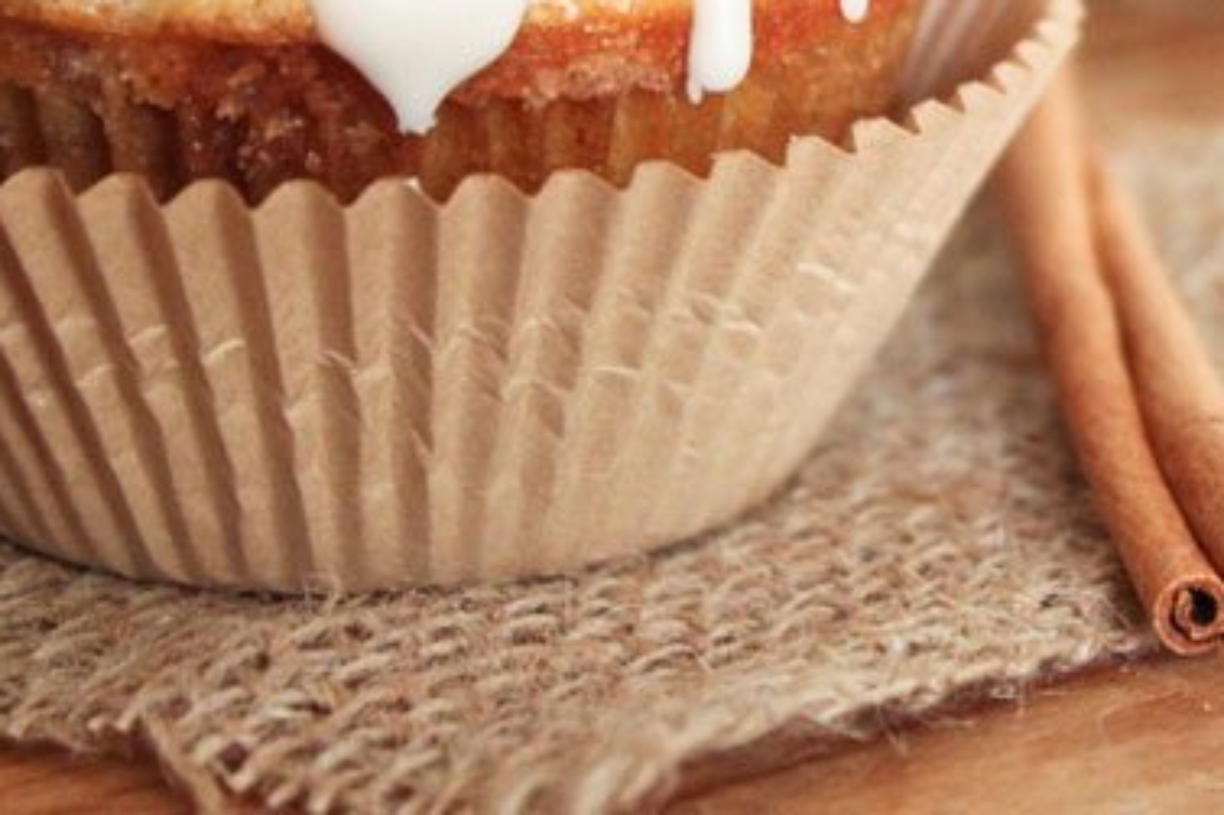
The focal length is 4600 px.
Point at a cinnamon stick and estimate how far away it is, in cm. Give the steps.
Pixel: (1102, 375)
Opposite edges: (1024, 128), (1186, 647)
Span in the image = sqrt((1186 - 1024)^2 + (647 - 128)^2) = 544 px
Actual span: about 3.9 cm
Distance = focal length * actual span / span in the image = 4600 * 3.9 / 544 = 33.0 cm
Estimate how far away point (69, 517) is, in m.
0.32
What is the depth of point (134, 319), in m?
0.31
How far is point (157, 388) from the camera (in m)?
0.31
